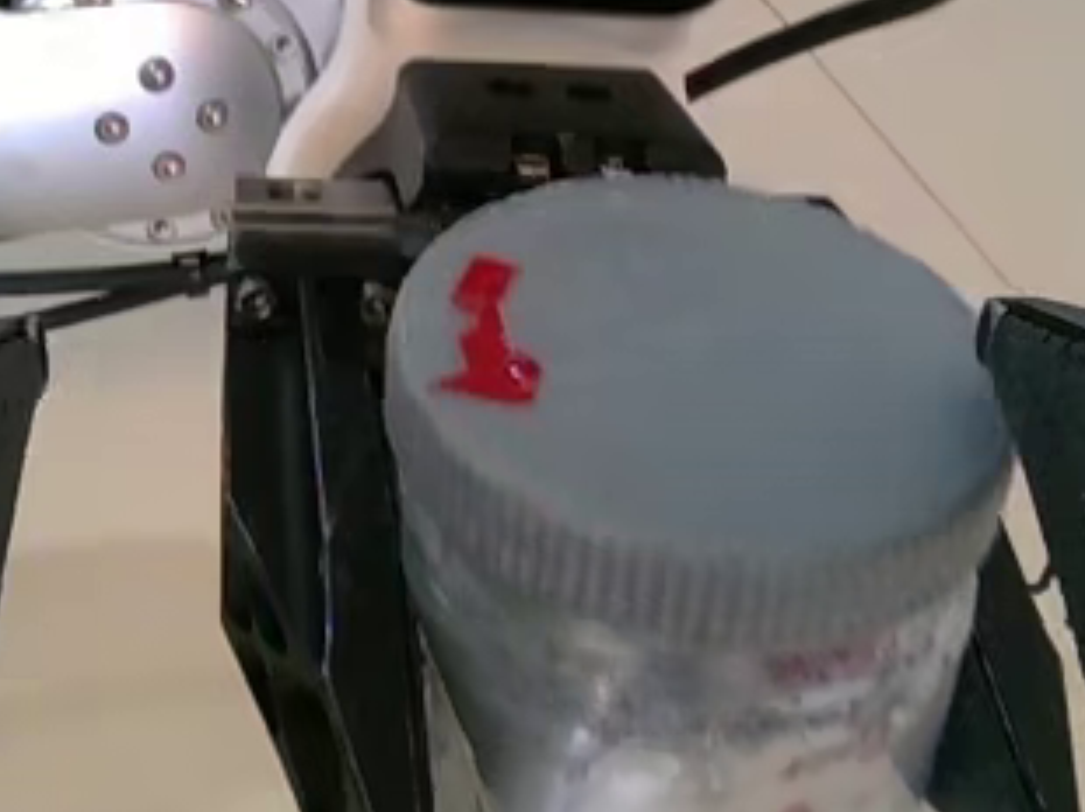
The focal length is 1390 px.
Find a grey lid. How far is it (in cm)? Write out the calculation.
Position in the image: (757, 456)
Edge pixels: (386, 413), (999, 413)
Size in the image = 999 - 386 = 613 px
Actual size ≈ 4.5 cm
Distance from the camera = focal length * actual size / size in the image = 1390 * 4.5 / 613 = 10.2 cm
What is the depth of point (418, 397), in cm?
9.9
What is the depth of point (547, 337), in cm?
10.4
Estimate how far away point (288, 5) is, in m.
0.225
